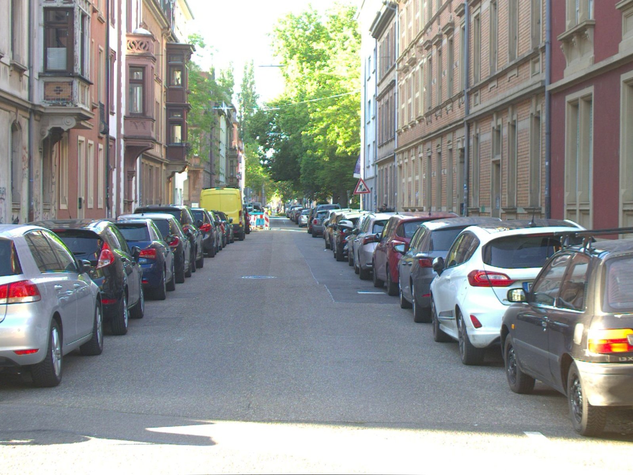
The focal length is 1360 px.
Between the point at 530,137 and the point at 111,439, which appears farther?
the point at 530,137

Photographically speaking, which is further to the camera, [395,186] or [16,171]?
[395,186]

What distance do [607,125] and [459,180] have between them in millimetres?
21262

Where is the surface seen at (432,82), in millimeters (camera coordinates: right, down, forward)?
(4673, -6196, 54688)

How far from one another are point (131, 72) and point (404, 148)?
19.0m

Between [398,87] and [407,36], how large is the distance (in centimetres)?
343

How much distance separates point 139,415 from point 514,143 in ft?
83.3

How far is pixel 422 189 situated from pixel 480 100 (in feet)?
57.2

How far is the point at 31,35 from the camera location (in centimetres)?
3300

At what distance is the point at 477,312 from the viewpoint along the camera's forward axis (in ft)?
45.4

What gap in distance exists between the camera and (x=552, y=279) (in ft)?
36.8

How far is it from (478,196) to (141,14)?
2091 centimetres

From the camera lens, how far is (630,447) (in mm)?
9570

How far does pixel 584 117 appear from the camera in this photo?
88.3 ft

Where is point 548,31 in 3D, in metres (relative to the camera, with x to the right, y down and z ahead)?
(5.25, -4.63, 30.71)

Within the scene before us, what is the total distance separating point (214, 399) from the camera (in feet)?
36.6

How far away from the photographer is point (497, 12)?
37898 millimetres

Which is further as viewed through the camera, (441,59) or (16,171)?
(441,59)

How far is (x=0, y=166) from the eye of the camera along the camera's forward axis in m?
29.3

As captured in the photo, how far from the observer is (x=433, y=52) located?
53954 mm

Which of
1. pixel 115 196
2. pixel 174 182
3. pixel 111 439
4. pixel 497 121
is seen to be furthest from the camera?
pixel 174 182

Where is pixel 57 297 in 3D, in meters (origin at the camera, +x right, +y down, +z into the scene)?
(-2.30, 0.53, 12.02)

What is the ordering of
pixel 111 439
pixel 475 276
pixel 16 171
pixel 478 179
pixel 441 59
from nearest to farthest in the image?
pixel 111 439
pixel 475 276
pixel 16 171
pixel 478 179
pixel 441 59
